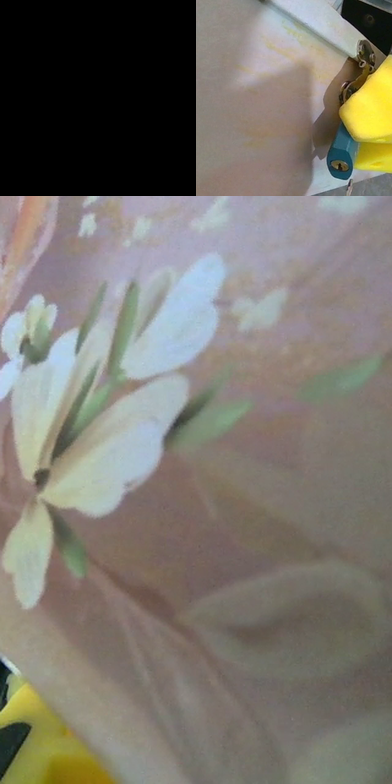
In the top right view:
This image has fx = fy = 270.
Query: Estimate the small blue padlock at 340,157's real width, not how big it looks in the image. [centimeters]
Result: 1.1
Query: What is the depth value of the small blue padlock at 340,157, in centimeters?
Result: 11.0
